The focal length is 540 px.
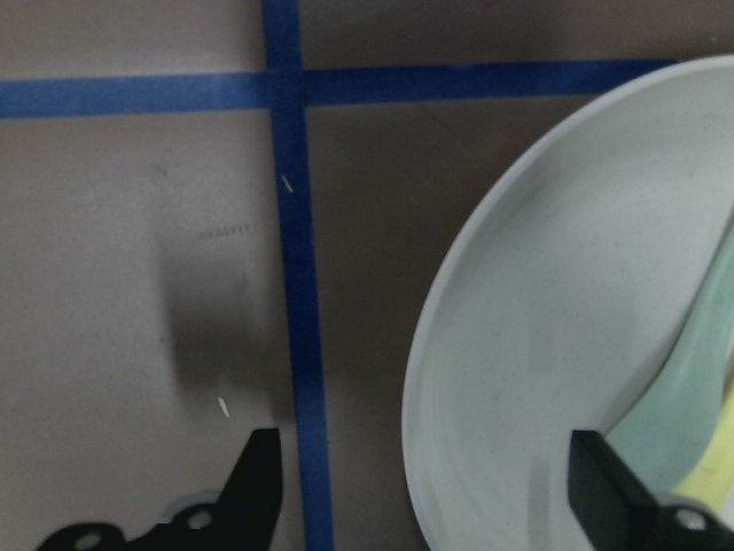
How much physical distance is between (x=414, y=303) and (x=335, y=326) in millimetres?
28

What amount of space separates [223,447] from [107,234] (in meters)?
0.081

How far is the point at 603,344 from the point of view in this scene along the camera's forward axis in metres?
0.198

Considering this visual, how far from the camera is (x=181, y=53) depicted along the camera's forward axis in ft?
0.508

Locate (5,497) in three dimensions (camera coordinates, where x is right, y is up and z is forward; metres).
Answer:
(-0.125, -0.075, 0.178)

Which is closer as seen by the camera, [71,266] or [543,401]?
[71,266]

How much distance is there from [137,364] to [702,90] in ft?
0.674

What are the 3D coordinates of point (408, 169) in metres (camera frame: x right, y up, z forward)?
(0.010, 0.034, 0.172)

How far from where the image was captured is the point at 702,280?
0.629ft

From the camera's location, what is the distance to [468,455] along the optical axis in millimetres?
200

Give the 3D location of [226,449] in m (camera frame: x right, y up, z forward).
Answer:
(-0.053, -0.061, 0.187)

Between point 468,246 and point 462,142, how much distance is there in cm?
3.4

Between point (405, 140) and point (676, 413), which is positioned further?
point (676, 413)

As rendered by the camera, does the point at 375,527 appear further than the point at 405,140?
Yes

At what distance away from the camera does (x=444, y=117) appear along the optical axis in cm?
17.0

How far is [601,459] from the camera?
124 mm

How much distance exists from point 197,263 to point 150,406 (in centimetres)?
5.2

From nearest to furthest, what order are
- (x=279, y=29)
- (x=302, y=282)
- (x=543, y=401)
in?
(x=279, y=29)
(x=302, y=282)
(x=543, y=401)

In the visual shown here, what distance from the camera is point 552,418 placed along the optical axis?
20.2cm

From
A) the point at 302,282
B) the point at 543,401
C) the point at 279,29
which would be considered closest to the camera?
the point at 279,29

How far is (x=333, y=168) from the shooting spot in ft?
0.555

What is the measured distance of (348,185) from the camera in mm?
171
